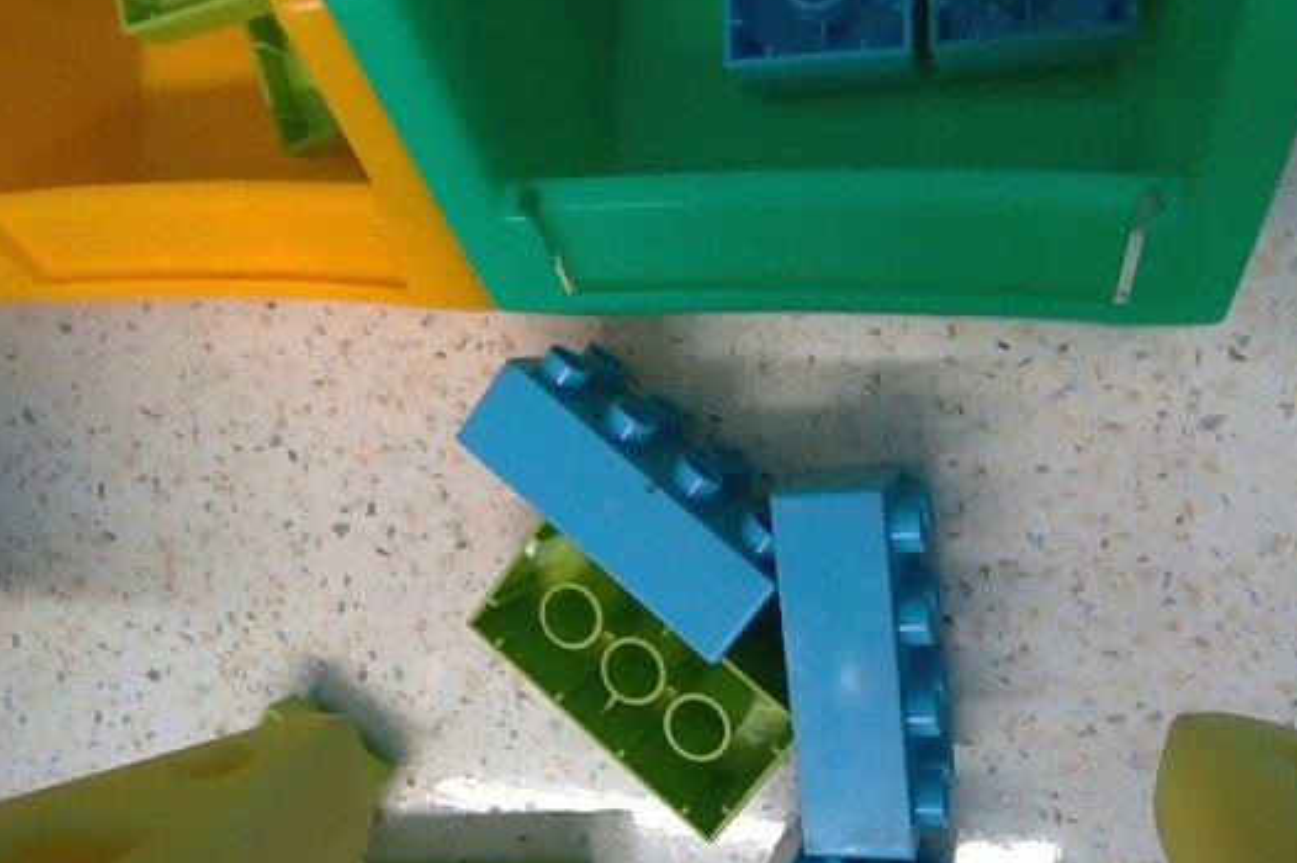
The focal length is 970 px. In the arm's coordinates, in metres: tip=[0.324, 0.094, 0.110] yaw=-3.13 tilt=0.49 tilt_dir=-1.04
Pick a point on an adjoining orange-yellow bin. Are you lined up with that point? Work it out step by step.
Adjoining orange-yellow bin: at (176, 235)
Where the gripper would land: (865, 597)
Error right in the image ≈ -0.129 m
Error up in the image ≈ 0.065 m
Image right, in the arm's axes = (cos(yaw), sin(yaw)) = (cos(-3.13), sin(-3.13)) = (-1.000, -0.012)
Image up, in the arm's axes = (-sin(yaw), cos(yaw)) = (0.012, -1.000)
Move = error right × image right + error up × image up = -0.129 × (-1.000, -0.012) + 0.065 × (0.012, -1.000) = (0.130, -0.063) m
Target = tip + move = (0.324, 0.094) + (0.130, -0.063) = (0.454, 0.031) m
Length of the move = √(0.130² + (-0.063)²) = 0.144 m
Lined up (within 0.02 m)? 0.144 ≥ 0.02, so no
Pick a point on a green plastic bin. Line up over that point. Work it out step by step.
Green plastic bin: at (842, 250)
Where the gripper would land: (865, 597)
Error right in the image ≈ -0.001 m
Error up in the image ≈ 0.056 m
Image right, in the arm's axes = (cos(yaw), sin(yaw)) = (cos(-3.13), sin(-3.13)) = (-1.000, -0.012)
Image up, in the arm's axes = (-sin(yaw), cos(yaw)) = (0.012, -1.000)
Move = error right × image right + error up × image up = -0.001 × (-1.000, -0.012) + 0.056 × (0.012, -1.000) = (0.002, -0.056) m
Target = tip + move = (0.324, 0.094) + (0.002, -0.056) = (0.326, 0.038) m
Length of the move = √(0.002² + (-0.056)²) = 0.056 m
Lined up already (within 0.02 m)? 0.056 ≥ 0.02, so no
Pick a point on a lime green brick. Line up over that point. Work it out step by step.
Lime green brick: at (632, 679)
Where the gripper would land: (865, 597)
Error right in the image ≈ -0.047 m
Error up in the image ≈ -0.021 m
Image right, in the arm's axes = (cos(yaw), sin(yaw)) = (cos(-3.13), sin(-3.13)) = (-1.000, -0.012)
Image up, in the arm's axes = (-sin(yaw), cos(yaw)) = (0.012, -1.000)
Move = error right × image right + error up × image up = -0.047 × (-1.000, -0.012) + (-0.021) × (0.012, -1.000) = (0.047, 0.022) m
Target = tip + move = (0.324, 0.094) + (0.047, 0.022) = (0.371, 0.116) m
Length of the move = √(0.047² + 0.022²) = 0.052 m
Lined up already (within 0.02 m)? 0.052 ≥ 0.02, so no
